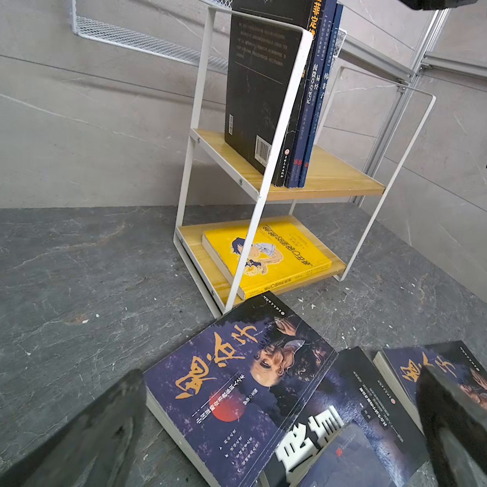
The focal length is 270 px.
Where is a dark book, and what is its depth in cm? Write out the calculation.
Location: (232, 386)
Endpoints: (178, 444), (317, 334)
Apparent span = √((317 - 178)² + (444 - 334)²) = 177 px
Real span ≈ 21.1 cm
Distance = focal length · real span / apparent span = 270 · 21.1 / 177 = 32.2 cm
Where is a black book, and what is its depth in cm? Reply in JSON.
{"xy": [264, 46], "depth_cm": 29.4}
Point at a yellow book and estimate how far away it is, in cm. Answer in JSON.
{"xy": [283, 259], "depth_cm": 49.6}
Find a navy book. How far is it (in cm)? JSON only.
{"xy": [354, 398], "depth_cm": 35.9}
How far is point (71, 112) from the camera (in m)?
0.460
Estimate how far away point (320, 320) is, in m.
0.476
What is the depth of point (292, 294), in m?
0.507
